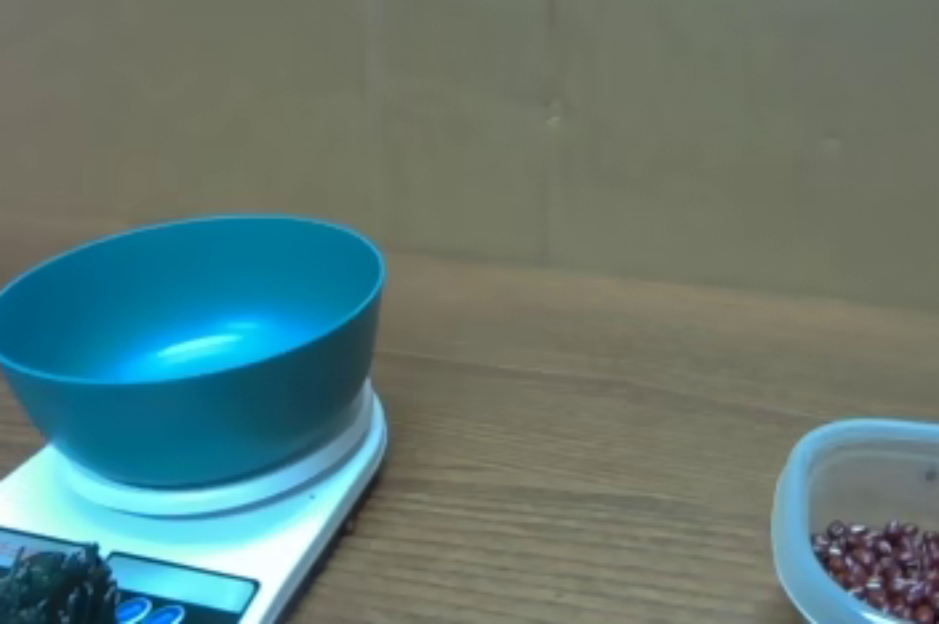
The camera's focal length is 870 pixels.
**If you swept your gaze across the photo from one side edge to the other, which edge, right or left, should you start from to reach the white scale at 212,550 as late as possible?
A. left B. right**
B

**If I poke the white scale at 212,550 on its right side, will it slide toward the centre of the photo?
A. yes B. no**
B

